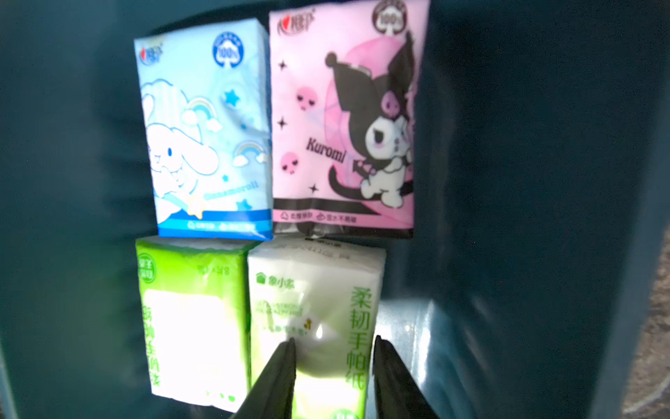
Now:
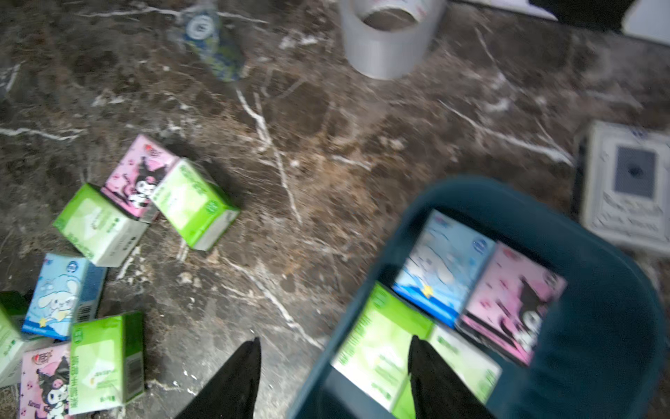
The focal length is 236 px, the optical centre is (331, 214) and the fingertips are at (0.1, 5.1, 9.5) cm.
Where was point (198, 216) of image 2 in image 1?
out of view
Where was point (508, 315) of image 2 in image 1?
[337, 157]
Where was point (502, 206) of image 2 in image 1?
out of view
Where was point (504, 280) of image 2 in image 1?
[304, 89]
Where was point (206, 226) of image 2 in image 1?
out of view
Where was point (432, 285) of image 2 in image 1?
[196, 191]
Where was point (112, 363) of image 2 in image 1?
out of view
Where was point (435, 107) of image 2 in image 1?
out of view
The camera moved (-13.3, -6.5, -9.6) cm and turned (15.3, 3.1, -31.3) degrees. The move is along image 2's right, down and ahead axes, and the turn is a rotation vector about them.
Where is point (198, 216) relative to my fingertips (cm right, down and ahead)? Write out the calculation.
Same point in image 1: out of view, so can't triangulate
Depth ≈ 22.3 cm
Right of the camera = (x - centre x) · depth / focal length = (198 - 331) · 22.3 / 236 = -12.6 cm
Down from the camera = (y - centre y) · depth / focal length = (216 - 214) · 22.3 / 236 = 0.2 cm
Offset = (right, down, depth) - fingertips = (-12.6, 0.2, 22.3) - (0.1, 5.1, 9.5) = (-12.7, -4.9, 12.8) cm
Between the fingers? no
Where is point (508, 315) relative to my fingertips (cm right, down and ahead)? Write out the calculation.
Same point in image 1: (337, 157)
Lens distortion: small
With the camera's turn undone = (337, 157) rotated by (-15.3, -3.1, 31.3) degrees = (336, 226)
Disparity in x = 336 - 508 = -172 px
Pixels from centre = 336 - 331 = 5 px
Depth = (focal length · move right - pixels from centre · move ahead) / disparity = (236 · (-13.3) - 5 · (-9.6)) / (-172) = (-3138.8 - (-48)) / (-172) = -3090.8 / (-172) = 18.0 cm
Right of the camera ≈ 13.5 cm
Down from the camera ≈ 7.1 cm
Offset = (right, down, depth) - fingertips = (13.5, 7.1, 18.0) - (0.1, 5.1, 9.5) = (13.4, 2.0, 8.5) cm
Between the fingers? no
